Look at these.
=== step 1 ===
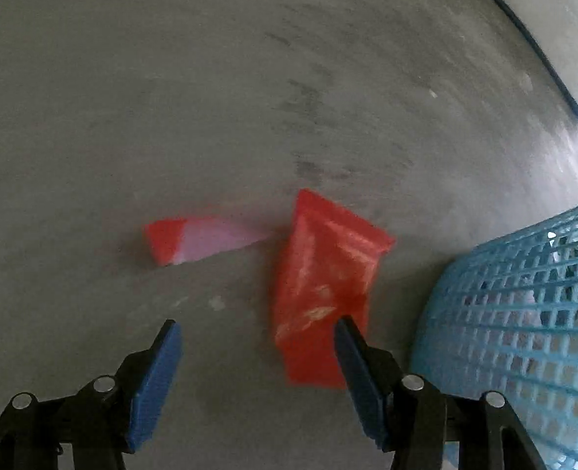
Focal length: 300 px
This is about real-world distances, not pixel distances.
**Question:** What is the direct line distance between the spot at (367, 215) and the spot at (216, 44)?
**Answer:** 0.160 m

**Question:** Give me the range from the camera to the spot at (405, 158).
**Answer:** 0.206 m

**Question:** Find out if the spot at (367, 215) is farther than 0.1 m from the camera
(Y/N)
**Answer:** Y

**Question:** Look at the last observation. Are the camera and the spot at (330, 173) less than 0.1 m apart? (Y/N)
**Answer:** N

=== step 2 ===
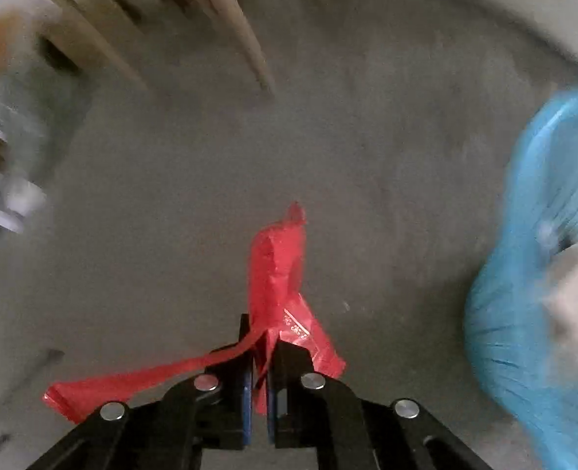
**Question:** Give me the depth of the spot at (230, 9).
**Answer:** 0.318 m

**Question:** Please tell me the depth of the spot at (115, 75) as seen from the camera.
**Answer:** 0.779 m

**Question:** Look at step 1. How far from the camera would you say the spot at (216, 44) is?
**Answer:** 0.183 m

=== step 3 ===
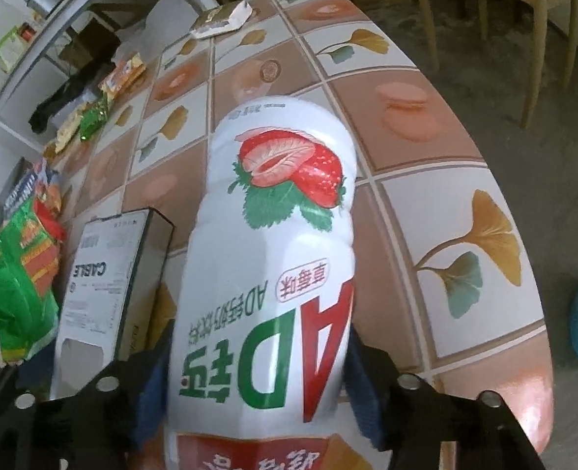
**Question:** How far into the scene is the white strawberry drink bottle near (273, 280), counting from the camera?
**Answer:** 0.083 m

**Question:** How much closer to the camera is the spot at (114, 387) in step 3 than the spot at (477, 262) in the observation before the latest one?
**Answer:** 0.247 m

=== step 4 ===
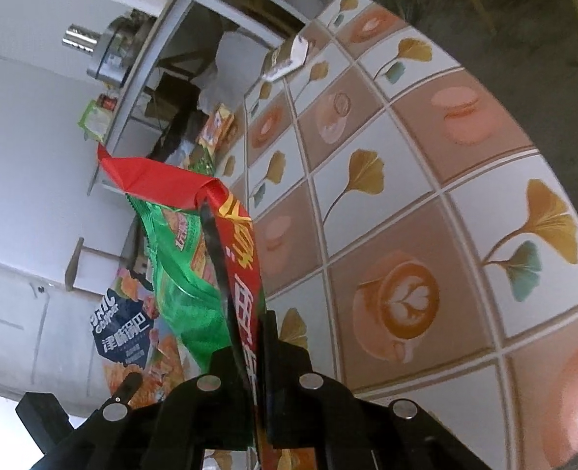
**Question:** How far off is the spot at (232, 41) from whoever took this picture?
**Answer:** 1.225 m

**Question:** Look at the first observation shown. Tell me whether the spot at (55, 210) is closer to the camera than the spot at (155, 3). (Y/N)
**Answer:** Y

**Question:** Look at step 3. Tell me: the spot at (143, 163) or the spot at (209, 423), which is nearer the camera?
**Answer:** The spot at (209, 423)

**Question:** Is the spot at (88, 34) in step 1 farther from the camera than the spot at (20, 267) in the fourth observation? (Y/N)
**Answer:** N

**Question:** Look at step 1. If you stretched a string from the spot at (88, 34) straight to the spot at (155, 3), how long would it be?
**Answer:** 0.061 m

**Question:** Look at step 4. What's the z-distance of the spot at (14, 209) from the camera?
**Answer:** 1.374 m

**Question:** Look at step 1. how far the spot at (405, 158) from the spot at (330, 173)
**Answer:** 0.064 m

